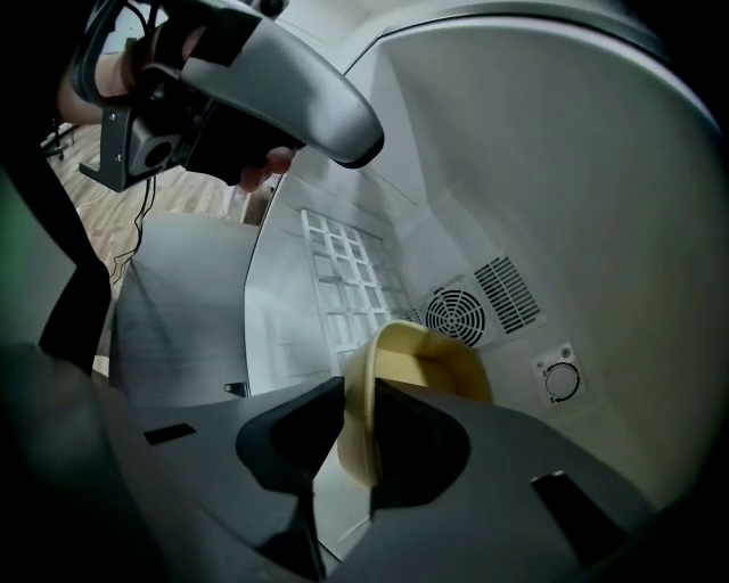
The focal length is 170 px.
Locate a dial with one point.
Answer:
(563,380)

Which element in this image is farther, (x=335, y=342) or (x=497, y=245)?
(x=497, y=245)

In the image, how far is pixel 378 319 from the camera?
0.636ft

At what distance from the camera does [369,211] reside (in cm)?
23.8

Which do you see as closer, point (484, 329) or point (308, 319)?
point (484, 329)

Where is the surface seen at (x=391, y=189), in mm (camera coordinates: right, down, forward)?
(38, -139, 213)

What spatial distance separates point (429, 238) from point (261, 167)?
24.4 cm

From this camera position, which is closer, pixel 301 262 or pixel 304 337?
pixel 301 262

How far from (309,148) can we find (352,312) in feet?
0.591

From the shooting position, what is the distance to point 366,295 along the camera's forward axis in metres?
0.199

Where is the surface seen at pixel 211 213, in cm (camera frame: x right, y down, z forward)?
(-125.0, -64.5, 106.6)

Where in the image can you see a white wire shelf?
(342,284)

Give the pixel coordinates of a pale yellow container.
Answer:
(432, 359)

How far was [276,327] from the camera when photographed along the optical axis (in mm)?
307

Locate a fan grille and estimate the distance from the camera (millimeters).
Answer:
[456,311], 213 millimeters

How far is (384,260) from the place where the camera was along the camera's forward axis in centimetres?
28.1

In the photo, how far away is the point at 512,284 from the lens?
0.553ft

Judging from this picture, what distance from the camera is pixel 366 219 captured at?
9.87 inches

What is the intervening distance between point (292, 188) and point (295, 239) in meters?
0.082

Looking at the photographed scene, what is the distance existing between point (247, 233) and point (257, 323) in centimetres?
29.9

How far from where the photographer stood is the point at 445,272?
23.3 centimetres
